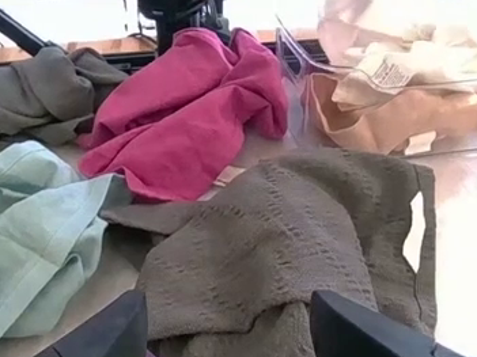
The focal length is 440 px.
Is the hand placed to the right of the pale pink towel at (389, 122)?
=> No.
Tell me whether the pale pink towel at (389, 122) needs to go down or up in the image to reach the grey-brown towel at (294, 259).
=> Down.
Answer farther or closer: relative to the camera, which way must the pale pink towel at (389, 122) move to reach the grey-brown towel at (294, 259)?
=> Closer.
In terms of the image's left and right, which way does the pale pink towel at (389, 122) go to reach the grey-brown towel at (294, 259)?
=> Left.
